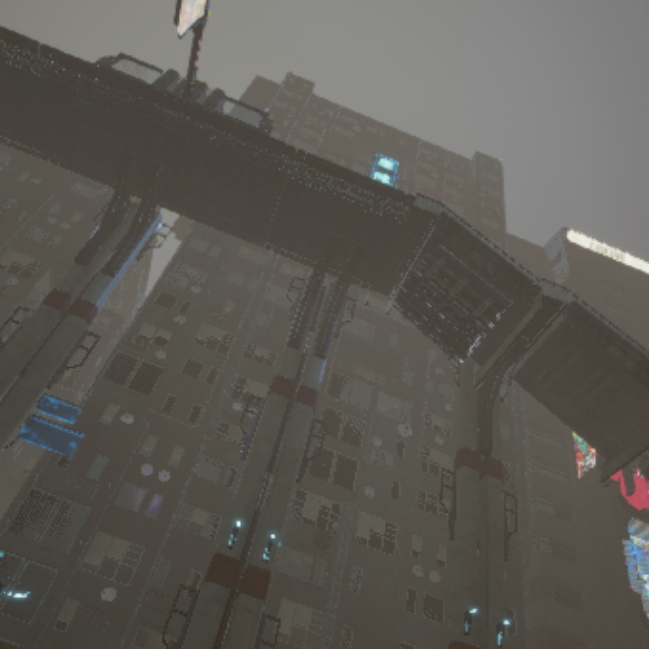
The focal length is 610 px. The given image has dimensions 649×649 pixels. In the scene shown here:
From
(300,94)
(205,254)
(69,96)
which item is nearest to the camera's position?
(69,96)

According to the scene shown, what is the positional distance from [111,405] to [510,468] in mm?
22928

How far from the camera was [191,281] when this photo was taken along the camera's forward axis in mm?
37880

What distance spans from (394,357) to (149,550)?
2124 centimetres

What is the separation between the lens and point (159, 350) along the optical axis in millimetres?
33080

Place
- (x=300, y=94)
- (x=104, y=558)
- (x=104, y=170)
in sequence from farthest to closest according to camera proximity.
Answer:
(x=300, y=94), (x=104, y=170), (x=104, y=558)

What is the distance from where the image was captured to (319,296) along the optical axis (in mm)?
33357

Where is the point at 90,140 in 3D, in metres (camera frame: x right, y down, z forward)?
(-11.38, -8.84, 29.57)

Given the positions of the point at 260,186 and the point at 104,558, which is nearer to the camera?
the point at 104,558

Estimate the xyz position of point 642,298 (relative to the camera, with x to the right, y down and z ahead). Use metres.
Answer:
(28.38, -2.12, 57.19)

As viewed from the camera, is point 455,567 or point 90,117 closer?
point 455,567

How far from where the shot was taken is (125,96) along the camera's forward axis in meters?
28.2

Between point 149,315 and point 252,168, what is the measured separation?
1107 cm

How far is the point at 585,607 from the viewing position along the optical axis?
1409 inches

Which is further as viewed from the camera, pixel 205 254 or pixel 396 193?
pixel 205 254

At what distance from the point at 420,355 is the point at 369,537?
15027 millimetres

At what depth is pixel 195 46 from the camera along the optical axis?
27920mm

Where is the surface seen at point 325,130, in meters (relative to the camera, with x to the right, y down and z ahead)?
(-0.10, -18.36, 60.04)

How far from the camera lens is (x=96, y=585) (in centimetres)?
2498

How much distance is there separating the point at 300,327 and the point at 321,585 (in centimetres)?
1283

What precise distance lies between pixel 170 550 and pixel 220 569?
7.87 meters

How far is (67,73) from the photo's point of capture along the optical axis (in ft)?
91.8

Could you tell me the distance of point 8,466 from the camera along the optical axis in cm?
3805
